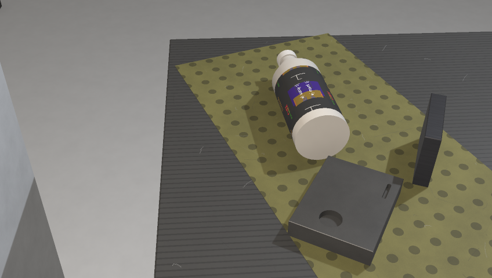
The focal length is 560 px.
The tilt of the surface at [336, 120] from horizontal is 90°.
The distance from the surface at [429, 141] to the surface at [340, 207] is 0.129 metres.
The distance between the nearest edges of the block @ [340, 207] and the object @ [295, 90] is 0.018 metres.
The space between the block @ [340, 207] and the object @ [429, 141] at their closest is 0.023 metres.
